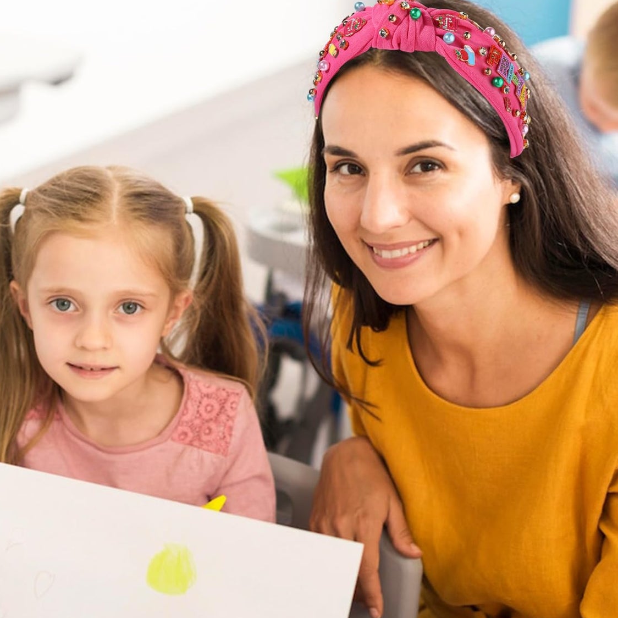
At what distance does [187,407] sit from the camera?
1.36 metres

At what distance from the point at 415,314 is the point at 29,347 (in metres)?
0.50

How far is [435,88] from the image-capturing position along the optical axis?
1089mm

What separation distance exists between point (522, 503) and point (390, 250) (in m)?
0.36

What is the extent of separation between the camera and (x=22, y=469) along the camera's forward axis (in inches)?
42.6

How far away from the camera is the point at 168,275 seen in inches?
50.9

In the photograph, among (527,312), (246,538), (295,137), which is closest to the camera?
(246,538)

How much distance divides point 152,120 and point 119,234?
3.84 m

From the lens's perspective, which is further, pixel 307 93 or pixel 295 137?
pixel 295 137

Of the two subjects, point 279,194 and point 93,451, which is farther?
point 279,194

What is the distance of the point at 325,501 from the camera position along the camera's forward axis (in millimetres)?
1374

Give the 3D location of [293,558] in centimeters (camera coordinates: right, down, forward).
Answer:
(-1, 24, 100)

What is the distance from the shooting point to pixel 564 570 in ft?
4.13

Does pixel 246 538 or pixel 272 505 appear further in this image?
pixel 272 505

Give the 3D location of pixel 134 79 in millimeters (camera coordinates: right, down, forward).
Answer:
(-777, -1024, 4777)

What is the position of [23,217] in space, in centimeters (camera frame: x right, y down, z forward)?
(-34, -11, 128)

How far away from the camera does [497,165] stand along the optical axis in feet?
3.79

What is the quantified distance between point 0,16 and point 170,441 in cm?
314

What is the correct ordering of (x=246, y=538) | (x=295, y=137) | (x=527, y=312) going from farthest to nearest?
1. (x=295, y=137)
2. (x=527, y=312)
3. (x=246, y=538)

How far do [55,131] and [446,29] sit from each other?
3.57 meters

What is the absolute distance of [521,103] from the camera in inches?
44.5

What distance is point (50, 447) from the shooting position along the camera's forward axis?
4.39 ft

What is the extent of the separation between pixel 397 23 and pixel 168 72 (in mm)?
3981
